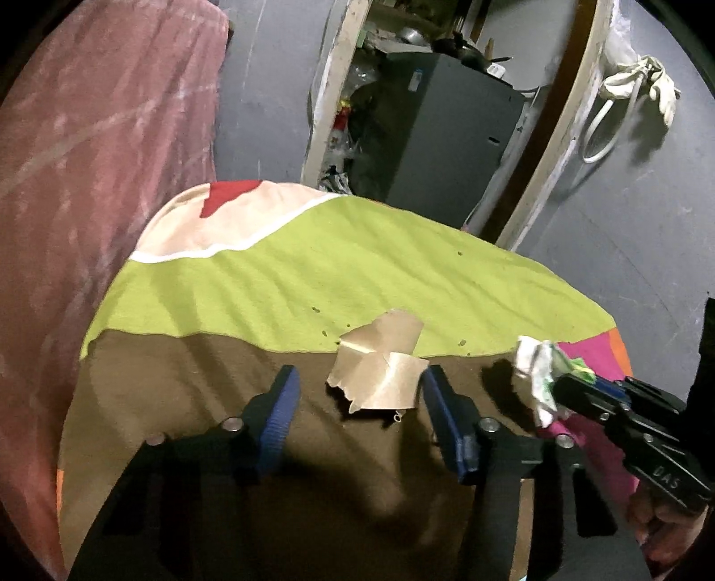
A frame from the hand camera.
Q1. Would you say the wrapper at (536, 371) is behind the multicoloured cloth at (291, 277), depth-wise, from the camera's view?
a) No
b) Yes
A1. a

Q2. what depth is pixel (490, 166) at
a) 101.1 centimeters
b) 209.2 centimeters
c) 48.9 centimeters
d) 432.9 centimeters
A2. a

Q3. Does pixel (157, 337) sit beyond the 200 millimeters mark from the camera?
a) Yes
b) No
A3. b

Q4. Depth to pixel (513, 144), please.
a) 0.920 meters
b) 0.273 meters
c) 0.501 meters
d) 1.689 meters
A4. a

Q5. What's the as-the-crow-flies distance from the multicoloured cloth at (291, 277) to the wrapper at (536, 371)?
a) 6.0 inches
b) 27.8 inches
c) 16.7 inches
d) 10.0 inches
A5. a

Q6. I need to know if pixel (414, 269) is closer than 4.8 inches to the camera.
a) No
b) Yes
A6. a

